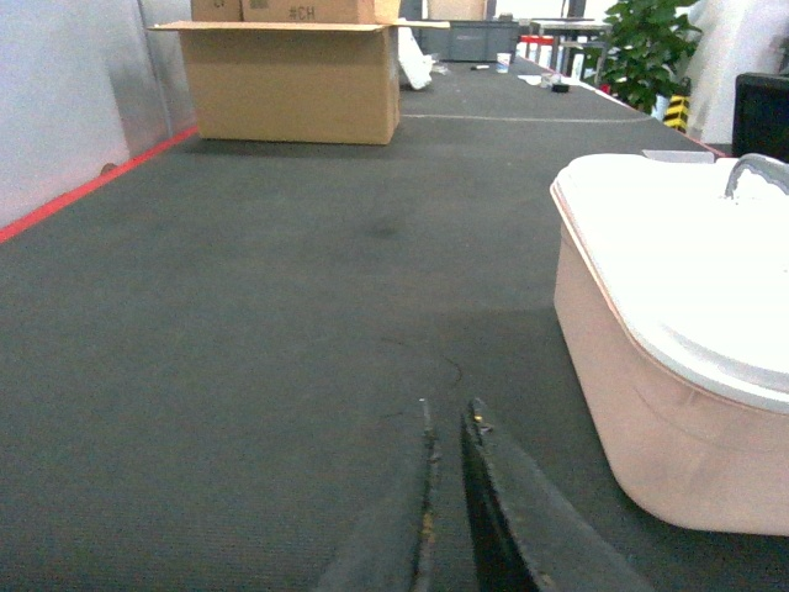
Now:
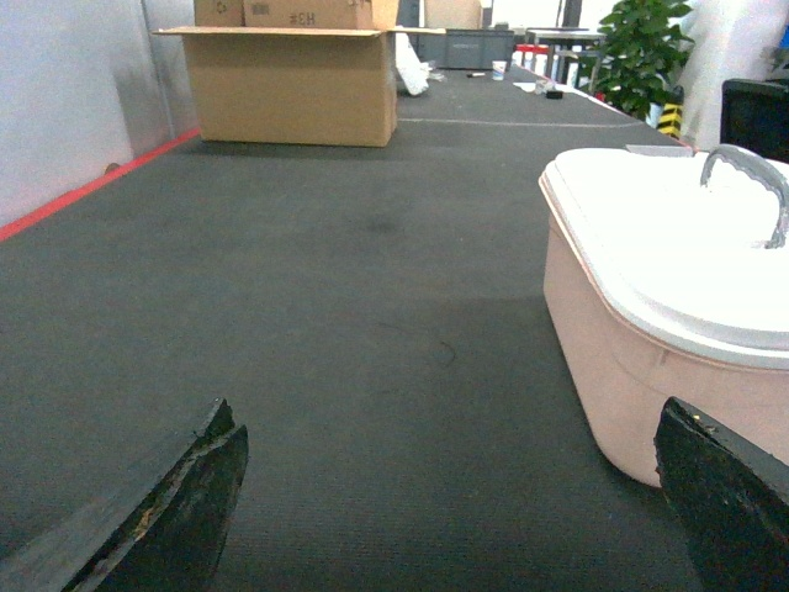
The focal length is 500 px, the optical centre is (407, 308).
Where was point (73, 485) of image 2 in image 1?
[57, 522]
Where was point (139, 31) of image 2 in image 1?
[135, 27]
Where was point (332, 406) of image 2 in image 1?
[332, 432]
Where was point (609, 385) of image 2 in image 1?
[629, 418]
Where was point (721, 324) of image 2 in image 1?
[762, 368]
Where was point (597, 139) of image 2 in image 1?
[605, 136]
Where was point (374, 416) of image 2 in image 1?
[376, 443]
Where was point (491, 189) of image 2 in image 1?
[497, 190]
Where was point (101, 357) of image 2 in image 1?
[91, 376]
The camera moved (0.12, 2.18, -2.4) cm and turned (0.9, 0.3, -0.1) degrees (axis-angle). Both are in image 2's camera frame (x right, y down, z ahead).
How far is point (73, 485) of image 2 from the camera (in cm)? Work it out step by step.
Match in image 1: (57, 522)
Lens distortion: small
Corrected for the turn = (57, 522) rotated by (-0.9, -0.3, 0.1) degrees = (50, 532)
Parallax in y = 532 - 485 = 47 px
Pixels from centre = 532 - 308 = 224 px
Depth = (focal length * move down - pixels from centre * move ahead) / parallax = (500 * 2.18 - 224 * (-2.4)) / 47 = (1090 - (-537.6)) / 47 = 1627.6 / 47 = 34.6 cm
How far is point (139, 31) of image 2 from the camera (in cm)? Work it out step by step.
Match in image 1: (135, 27)
Lens distortion: small
Corrected for the turn = (135, 27) rotated by (-0.9, -0.3, 0.1) degrees = (134, 36)
Parallax in x = 134 - 139 = -5 px, too small to triangulate
Depth by eye ~ 108.6 cm
